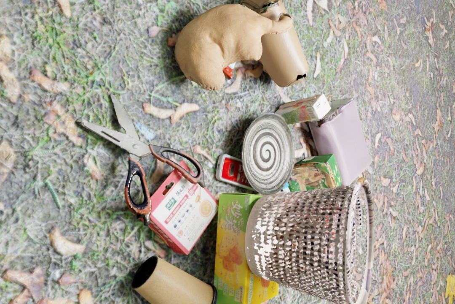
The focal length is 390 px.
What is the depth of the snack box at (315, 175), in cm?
95.0
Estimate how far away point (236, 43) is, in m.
0.669
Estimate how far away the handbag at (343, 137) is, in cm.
102.5
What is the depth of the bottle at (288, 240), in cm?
89.9
